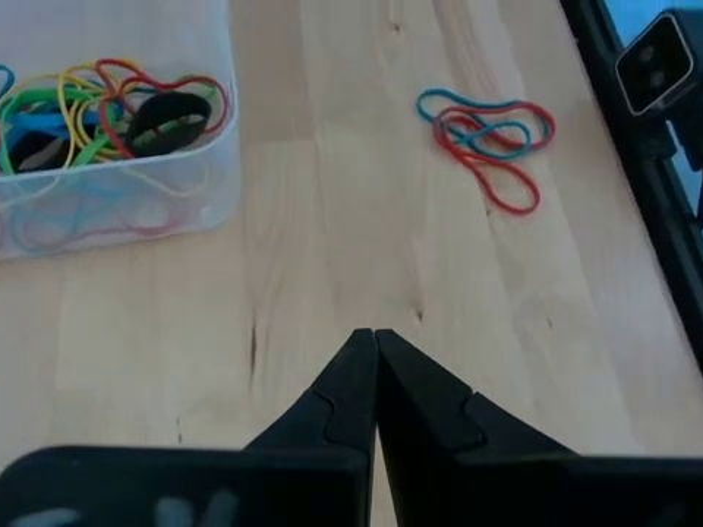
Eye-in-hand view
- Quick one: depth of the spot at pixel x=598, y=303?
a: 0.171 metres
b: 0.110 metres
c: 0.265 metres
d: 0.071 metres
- c
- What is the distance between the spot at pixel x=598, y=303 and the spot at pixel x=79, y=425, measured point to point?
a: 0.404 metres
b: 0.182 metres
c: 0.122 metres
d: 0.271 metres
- d
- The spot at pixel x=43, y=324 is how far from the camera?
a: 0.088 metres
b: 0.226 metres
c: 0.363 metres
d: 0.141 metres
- b
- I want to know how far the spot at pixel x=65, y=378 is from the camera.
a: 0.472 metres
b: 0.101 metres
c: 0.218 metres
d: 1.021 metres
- c
